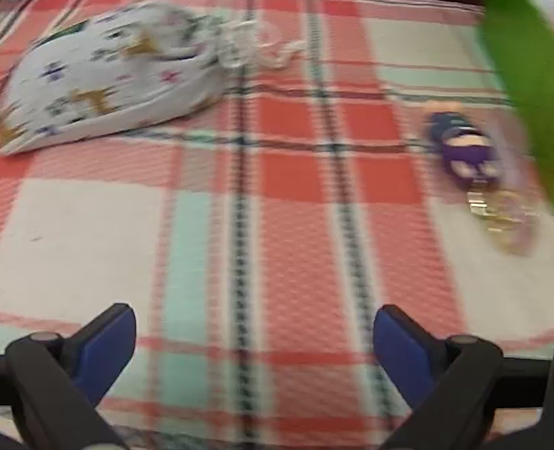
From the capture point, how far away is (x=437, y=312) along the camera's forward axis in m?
0.189

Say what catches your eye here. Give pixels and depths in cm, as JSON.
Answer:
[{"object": "drawstring pouch", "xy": [110, 76], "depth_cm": 22.7}, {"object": "bed", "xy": [198, 232], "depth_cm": 21.0}]

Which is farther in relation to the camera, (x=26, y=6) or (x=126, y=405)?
(x=26, y=6)

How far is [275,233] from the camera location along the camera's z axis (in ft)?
0.697

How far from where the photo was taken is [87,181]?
0.224 m

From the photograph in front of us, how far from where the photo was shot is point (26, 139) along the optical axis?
0.224m

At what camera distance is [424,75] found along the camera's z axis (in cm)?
30.5

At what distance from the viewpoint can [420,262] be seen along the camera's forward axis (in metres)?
0.205

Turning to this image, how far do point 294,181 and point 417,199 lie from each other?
0.058m

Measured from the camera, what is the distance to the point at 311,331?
18.3 centimetres

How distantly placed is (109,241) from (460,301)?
0.479ft

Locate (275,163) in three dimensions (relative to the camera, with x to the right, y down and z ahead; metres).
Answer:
(0.000, -0.030, 0.242)

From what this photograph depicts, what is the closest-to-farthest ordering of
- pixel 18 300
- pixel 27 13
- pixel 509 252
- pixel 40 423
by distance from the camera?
pixel 40 423 → pixel 18 300 → pixel 509 252 → pixel 27 13

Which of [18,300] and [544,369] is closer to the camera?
[544,369]

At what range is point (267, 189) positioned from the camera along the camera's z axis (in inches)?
9.04

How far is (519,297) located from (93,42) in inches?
9.10

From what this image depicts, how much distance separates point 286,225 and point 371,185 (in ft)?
0.160

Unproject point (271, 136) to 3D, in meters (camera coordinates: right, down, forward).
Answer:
(-0.003, -0.045, 0.256)
